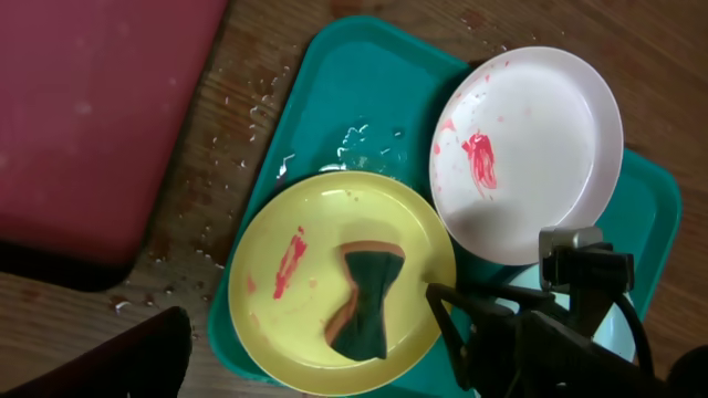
I'm trying to figure out if pixel (x=412, y=65) or pixel (x=581, y=234) is closer to the camera. Which? -> pixel (x=581, y=234)
Determine whether pixel (x=211, y=24) or pixel (x=429, y=123) is closer to the camera. -> pixel (x=211, y=24)
If I drew a straight line from pixel (x=412, y=65) to pixel (x=581, y=234), how long would it be? -> 18.2 cm
the depth at pixel (x=139, y=101)? -> 25.7 cm
From the camera, how far is pixel (x=322, y=167)? -> 29.4 cm
Please estimate how far pixel (x=139, y=101) lies from pixel (x=207, y=335). -> 18.7 cm
Pixel (x=207, y=335) — depth? -> 28.8 cm
